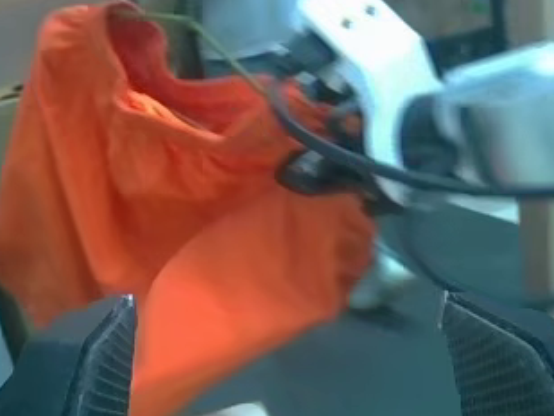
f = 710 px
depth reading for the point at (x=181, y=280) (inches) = 16.1
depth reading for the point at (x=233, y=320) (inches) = 15.9
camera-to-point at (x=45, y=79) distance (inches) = 16.9
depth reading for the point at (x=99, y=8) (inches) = 16.4
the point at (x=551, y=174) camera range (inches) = 11.9
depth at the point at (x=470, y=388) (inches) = 3.7
